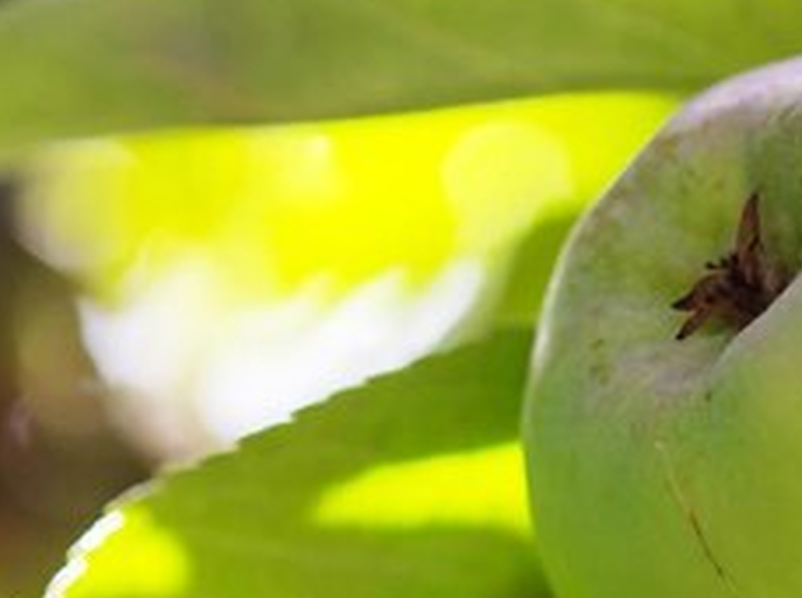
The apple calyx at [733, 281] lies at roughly 40.9 centimeters from the camera.
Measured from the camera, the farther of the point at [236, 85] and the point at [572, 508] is the point at [236, 85].
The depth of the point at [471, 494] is 46.7 centimeters.
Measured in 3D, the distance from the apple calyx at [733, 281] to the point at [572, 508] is 2.5 centimeters.
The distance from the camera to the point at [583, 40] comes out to 47.8 centimeters.
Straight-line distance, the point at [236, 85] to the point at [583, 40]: 3.5 centimeters.
